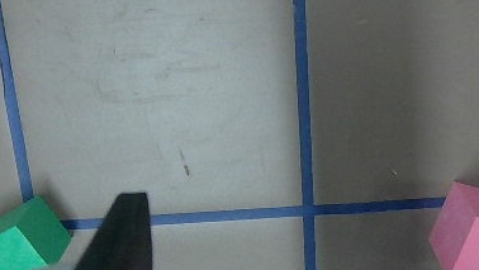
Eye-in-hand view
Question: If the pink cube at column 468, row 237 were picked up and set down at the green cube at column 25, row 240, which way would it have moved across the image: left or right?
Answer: left

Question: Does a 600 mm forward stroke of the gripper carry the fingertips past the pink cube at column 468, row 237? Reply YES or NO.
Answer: YES

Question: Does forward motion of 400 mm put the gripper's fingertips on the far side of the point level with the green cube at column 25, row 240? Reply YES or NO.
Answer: YES

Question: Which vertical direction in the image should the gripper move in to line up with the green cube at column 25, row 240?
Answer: down

